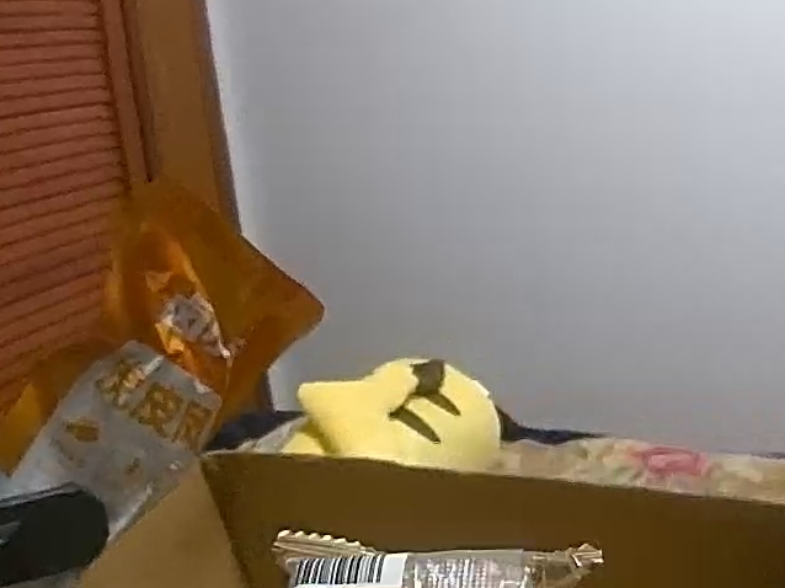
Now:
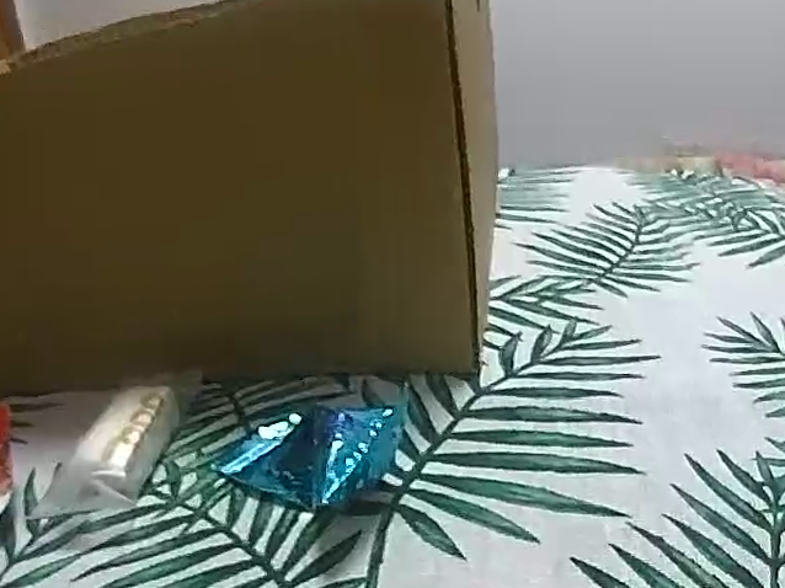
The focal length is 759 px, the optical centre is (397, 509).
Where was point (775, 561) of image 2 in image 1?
out of view
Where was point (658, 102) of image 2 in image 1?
out of view
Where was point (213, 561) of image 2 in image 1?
out of view
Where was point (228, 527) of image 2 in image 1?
out of view
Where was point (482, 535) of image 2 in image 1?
out of view
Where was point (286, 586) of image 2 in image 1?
out of view
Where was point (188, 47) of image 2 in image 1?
out of view
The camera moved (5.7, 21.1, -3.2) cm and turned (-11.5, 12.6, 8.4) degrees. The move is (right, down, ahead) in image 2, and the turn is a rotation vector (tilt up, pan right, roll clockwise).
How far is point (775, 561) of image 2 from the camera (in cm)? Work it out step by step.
In image 1: out of view, so can't triangulate
Estimated depth ≈ 16.9 cm
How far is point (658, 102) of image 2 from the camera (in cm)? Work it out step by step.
In image 1: out of view, so can't triangulate
Estimated depth ≈ 174.3 cm
